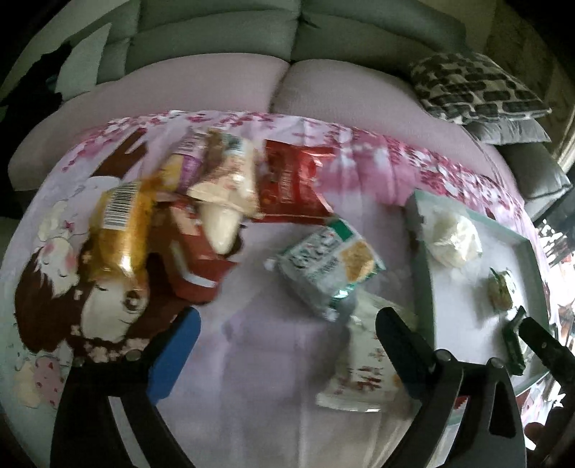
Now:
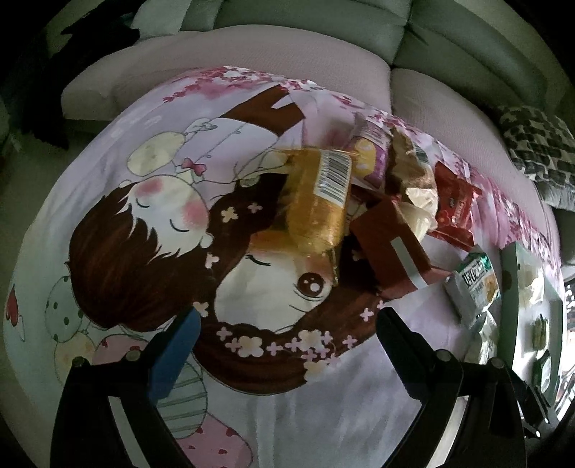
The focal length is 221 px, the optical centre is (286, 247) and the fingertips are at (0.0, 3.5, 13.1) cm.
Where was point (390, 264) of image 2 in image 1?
[172, 268]
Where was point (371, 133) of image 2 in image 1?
[184, 145]
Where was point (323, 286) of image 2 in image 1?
[140, 300]
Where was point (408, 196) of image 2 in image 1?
[191, 194]
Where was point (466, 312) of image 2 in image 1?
[310, 302]
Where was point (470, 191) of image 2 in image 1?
[299, 156]
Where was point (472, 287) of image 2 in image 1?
[311, 269]
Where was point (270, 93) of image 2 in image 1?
[130, 139]
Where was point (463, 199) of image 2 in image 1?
[289, 169]
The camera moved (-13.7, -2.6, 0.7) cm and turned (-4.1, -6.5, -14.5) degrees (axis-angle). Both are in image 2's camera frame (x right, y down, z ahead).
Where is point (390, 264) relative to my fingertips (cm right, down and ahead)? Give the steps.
Match in image 1: (172, 268)
Lens distortion: too large to triangulate
Depth by eye ≈ 14.4 cm
Right of the camera ≈ 7.3 cm
Down from the camera ≈ 1.2 cm
Offset = (right, down, depth) - fingertips = (7.3, 1.2, 14.4) - (0.0, 3.5, 13.1) = (7.3, -2.3, 1.3) cm
Between the fingers? no
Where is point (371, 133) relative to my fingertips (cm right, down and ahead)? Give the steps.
Match in image 1: (184, 145)
Lens distortion: too large to triangulate
Depth by eye ≈ 19.0 cm
Right of the camera ≈ 8.6 cm
Down from the camera ≈ -11.6 cm
Offset = (right, down, depth) - fingertips = (8.6, -11.6, 19.0) - (0.0, 3.5, 13.1) = (8.6, -15.1, 5.9) cm
Between the fingers? no
